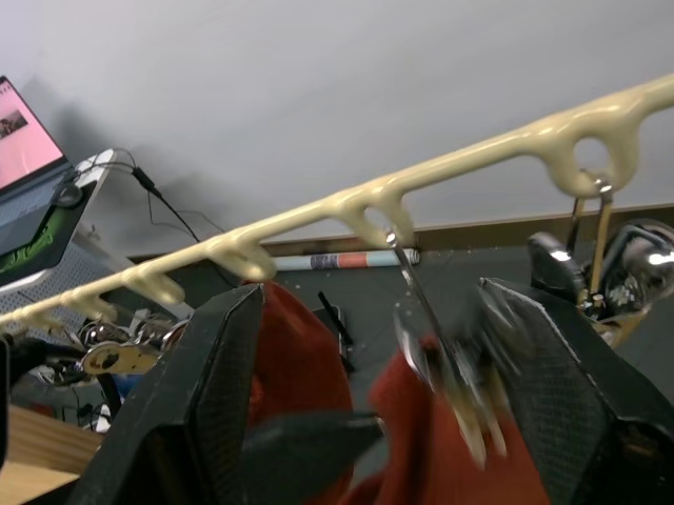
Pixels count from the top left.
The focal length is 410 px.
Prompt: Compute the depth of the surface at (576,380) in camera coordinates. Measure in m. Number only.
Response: 0.066

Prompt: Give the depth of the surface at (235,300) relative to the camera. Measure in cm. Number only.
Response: 8.8

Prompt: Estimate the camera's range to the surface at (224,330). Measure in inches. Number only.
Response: 3.0

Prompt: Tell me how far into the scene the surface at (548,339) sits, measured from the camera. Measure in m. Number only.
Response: 0.074

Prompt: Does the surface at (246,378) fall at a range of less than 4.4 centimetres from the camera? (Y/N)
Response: N

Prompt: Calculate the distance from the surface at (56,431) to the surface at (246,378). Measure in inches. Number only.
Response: 19.6

